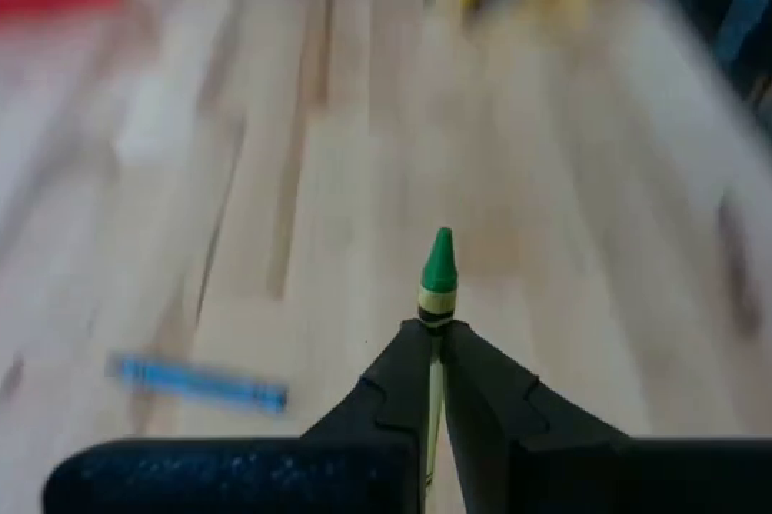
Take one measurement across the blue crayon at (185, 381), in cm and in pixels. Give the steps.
True size ≈ 9.1 cm
Edges: (110, 367), (286, 401)
Apparent size = √((286 − 110)² + (401 − 367)²) = 179 px
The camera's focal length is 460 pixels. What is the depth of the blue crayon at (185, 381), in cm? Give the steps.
Depth = focal length × true size / apparent size = 460 × 9.1 / 179 = 23.4 cm
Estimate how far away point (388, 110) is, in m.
0.34
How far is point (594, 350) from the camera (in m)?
0.23
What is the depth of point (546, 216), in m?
0.28
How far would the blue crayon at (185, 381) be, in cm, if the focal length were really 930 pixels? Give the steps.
Depth = focal length × true size / apparent size = 930 × 9.1 / 179 = 47.3 cm
